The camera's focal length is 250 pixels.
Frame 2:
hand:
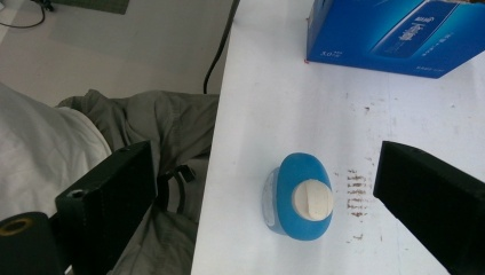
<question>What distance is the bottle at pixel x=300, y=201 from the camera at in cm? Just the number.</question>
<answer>20.1</answer>
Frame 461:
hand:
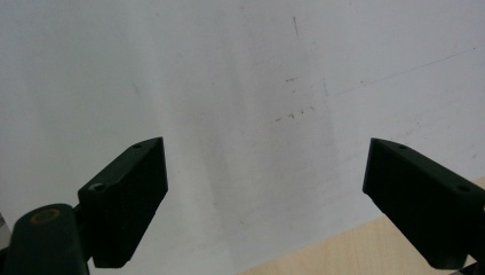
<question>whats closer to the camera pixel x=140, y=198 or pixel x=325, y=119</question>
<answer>pixel x=140, y=198</answer>
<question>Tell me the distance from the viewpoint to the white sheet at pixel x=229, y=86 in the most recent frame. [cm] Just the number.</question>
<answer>18.6</answer>
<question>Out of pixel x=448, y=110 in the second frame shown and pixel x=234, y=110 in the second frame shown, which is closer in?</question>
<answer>pixel x=234, y=110 in the second frame shown</answer>
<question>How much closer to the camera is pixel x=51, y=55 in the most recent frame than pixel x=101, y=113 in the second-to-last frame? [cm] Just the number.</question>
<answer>34.0</answer>
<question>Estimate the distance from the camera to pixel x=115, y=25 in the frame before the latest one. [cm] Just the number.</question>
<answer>125.7</answer>
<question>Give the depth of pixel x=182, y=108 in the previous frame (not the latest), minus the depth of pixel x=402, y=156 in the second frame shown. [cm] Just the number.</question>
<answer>46.7</answer>
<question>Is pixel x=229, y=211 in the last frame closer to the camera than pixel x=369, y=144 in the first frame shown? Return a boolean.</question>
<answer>True</answer>
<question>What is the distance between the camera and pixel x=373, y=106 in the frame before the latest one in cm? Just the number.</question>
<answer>43.4</answer>
